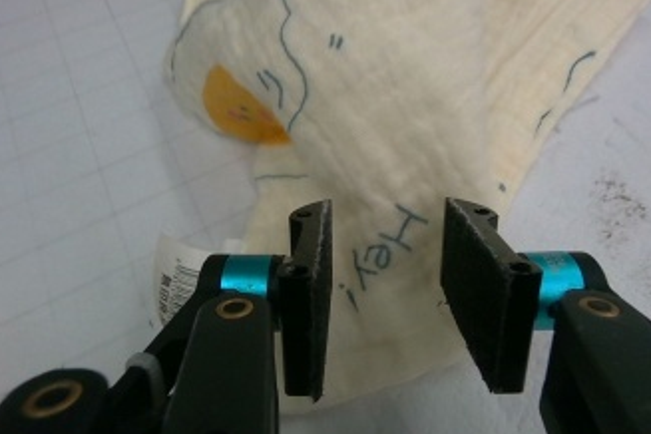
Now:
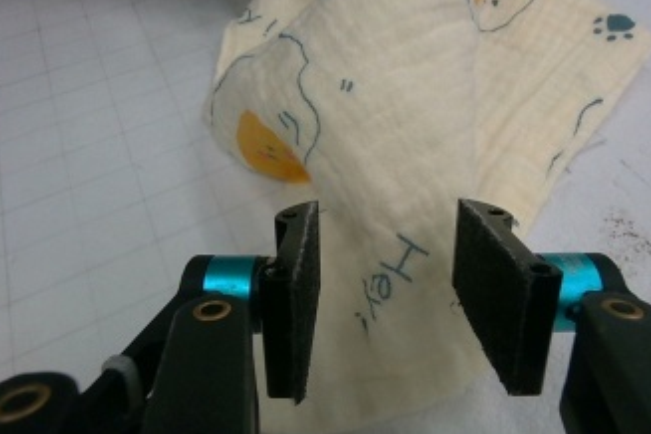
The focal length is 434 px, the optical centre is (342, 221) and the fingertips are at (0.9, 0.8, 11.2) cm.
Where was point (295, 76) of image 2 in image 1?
[277, 30]
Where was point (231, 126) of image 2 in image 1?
[197, 82]
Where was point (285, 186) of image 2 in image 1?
[258, 148]
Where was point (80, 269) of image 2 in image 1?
[31, 247]
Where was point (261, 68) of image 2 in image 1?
[234, 17]
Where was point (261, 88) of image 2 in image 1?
[235, 41]
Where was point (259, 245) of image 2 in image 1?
[226, 217]
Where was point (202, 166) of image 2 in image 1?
[162, 130]
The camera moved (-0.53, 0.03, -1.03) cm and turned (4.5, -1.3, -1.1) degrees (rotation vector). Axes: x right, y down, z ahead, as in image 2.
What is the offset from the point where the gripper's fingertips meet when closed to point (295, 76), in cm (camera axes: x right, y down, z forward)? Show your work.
In image 1: (277, 30)
Lens distortion: small
With the camera's turn undone = (277, 30) rotated by (-4.5, 1.3, 1.1) degrees = (292, 69)
Parallax in y = 69 − 76 = -7 px, too small to triangulate
Depth ≈ 13.3 cm
Right of the camera = (x − centre x) × depth ÷ focal length = (295 − 342) × 13.3 ÷ 434 = -1.4 cm
Down from the camera = (y − centre y) × depth ÷ focal length = (76 − 221) × 13.3 ÷ 434 = -4.4 cm
From the fingertips = (right, down, depth) − fingertips = (-1.4, -4.4, 13.3) − (0.9, 0.8, 11.2) = (-2.3, -5.2, 2.1) cm
Would closing now pinch that exact spot? no
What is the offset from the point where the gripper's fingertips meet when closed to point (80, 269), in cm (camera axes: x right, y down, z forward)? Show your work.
In image 1: (31, 247)
Lens distortion: small
With the camera's turn undone = (31, 247) rotated by (-4.5, 1.3, 1.1) degrees = (43, 275)
Parallax in x = 43 − 80 = -37 px
Pixels from centre = 43 − 342 = -299 px
Depth = (focal length × move right − pixels from centre × move ahead) ÷ parallax = (434 × (-0.53) − (-299) × (-1.03)) ÷ (-37) = (-230.02 − 307.97) ÷ (-37) = -537.99 ÷ (-37) = 14.5 cm
Right of the camera = (x − centre x) × depth ÷ focal length = (80 − 342) × 14.5 ÷ 434 = -8.8 cm
Down from the camera = (y − centre y) × depth ÷ focal length = (269 − 221) × 14.5 ÷ 434 = 1.6 cm
From the fingertips = (right, down, depth) − fingertips = (-8.8, 1.6, 14.5) − (0.9, 0.8, 11.2) = (-9.7, 0.8, 3.3) cm
Would closing now pinch that exact spot? no
